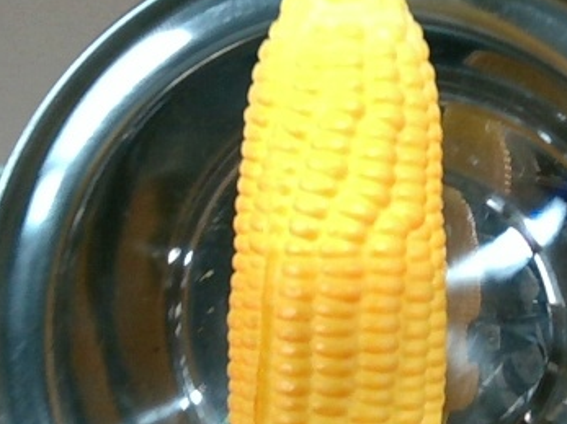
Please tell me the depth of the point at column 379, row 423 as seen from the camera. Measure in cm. Estimated at 11 centimetres.
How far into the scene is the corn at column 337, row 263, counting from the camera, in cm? About 11 centimetres.
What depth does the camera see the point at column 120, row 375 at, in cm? The camera is 23 centimetres from the point at column 120, row 375.
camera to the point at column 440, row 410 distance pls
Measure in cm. I'd estimate 12 centimetres.
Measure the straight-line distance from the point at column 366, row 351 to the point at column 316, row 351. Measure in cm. Straight line: 1 centimetre.
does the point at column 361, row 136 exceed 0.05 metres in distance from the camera Yes.
